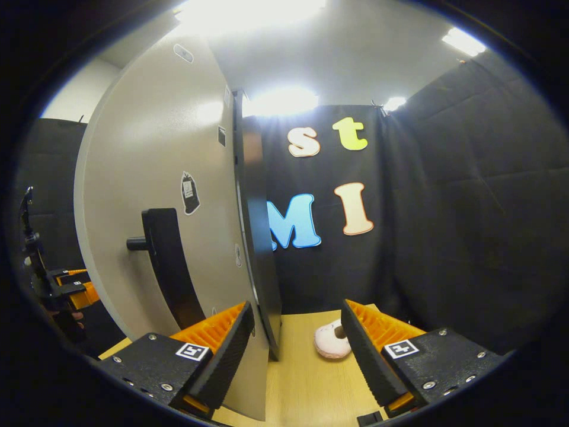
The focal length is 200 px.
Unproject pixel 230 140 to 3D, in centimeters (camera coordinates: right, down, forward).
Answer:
(-11.8, -18.0, 37.4)

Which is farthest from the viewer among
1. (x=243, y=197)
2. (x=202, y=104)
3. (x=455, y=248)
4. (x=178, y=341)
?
(x=455, y=248)

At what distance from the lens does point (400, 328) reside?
3.08 inches

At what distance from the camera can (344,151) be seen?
3.307 ft

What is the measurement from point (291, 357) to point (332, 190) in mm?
895

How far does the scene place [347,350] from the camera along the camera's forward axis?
0.427m

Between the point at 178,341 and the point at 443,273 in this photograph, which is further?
the point at 443,273

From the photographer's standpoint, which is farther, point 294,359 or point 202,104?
point 294,359

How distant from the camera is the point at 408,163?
2.655ft

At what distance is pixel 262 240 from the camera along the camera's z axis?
520mm

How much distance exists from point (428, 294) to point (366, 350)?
0.925 metres

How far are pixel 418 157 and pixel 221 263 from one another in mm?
989

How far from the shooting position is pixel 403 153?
839 millimetres

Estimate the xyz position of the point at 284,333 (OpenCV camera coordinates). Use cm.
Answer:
(-0.9, 53.5, 61.5)

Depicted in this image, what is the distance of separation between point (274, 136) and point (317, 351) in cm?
121.4

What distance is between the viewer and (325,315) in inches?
27.82

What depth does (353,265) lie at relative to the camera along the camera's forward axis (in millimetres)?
899
